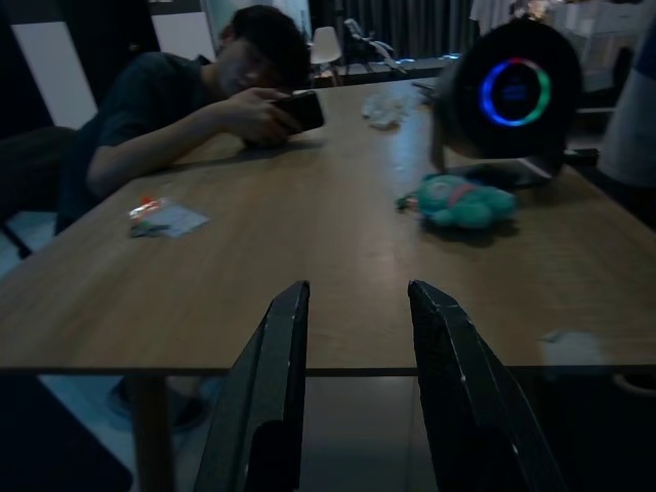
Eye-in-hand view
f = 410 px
- Say which is more distant from the camera: the point at (x=162, y=355) or the point at (x=301, y=287).
- The point at (x=162, y=355)
- depth of the point at (x=144, y=118)
Use cm.
- About 75.4 cm
- hey which is further back, the point at (x=573, y=279) or the point at (x=411, y=228)
- The point at (x=411, y=228)
- I'm trying to figure out if the point at (x=45, y=368) or the point at (x=226, y=123) is closer to the camera. Which?
- The point at (x=45, y=368)
- distance the point at (x=301, y=287) and the point at (x=144, y=118)
Use cm.
- About 77.2 cm
